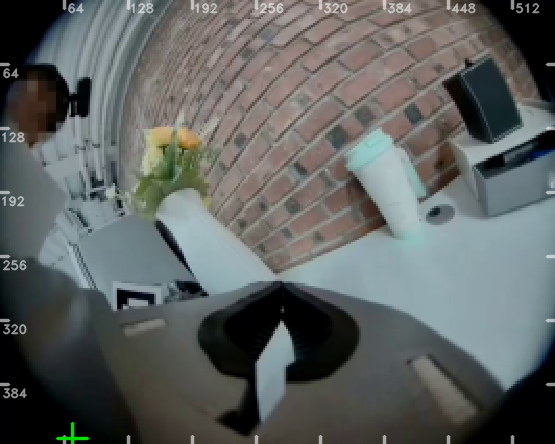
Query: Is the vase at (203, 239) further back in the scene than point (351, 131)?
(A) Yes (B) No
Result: B
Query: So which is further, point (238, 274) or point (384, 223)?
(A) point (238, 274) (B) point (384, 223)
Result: B
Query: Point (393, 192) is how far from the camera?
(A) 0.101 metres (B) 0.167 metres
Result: B
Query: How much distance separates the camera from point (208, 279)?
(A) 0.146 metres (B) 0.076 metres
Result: A
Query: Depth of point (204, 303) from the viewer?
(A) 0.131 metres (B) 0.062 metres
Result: B
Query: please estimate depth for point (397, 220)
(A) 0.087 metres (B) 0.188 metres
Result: B
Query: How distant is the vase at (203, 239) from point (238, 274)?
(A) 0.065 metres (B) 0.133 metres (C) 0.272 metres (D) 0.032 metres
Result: A
